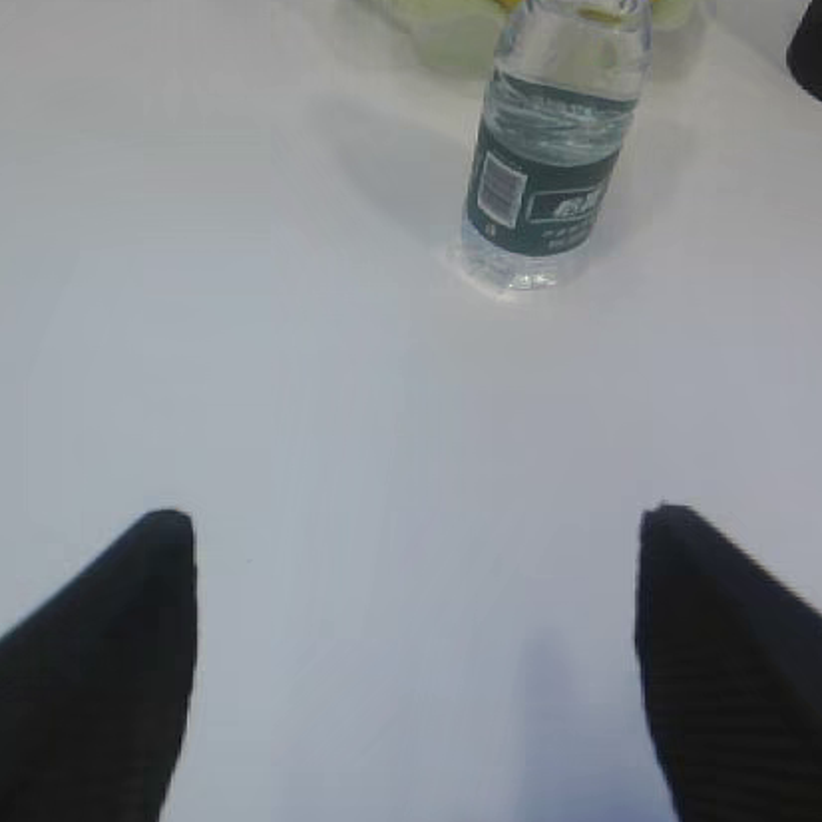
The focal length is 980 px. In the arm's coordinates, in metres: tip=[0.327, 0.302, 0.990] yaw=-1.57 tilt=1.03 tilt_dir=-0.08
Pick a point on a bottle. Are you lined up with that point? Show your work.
Bottle: pixel (572, 52)
Where the gripper would land if it went straight down: below the image
Offset right in the image: about 0.073 m
Offset up in the image: about 0.246 m
Image right, in the arm's axes = (cos(yaw), sin(yaw)) = (cos(-1.57), sin(-1.57)) = (0.001, -1.000)
Image up, in the arm's axes = (-sin(yaw), cos(yaw)) = (1.000, 0.001)
Move = offset right * image right + offset up * image up = 0.073 * (0.001, -1.000) + 0.246 * (1.000, 0.001) = (0.246, -0.073) m
New position = tip + move = (0.327, 0.302) + (0.246, -0.073) = (0.573, 0.229) m
Length of the move = sqrt(0.246^2 + (-0.073)^2) = 0.257 m
Lined up (within 0.02 m)? 0.257 >= 0.02, so no
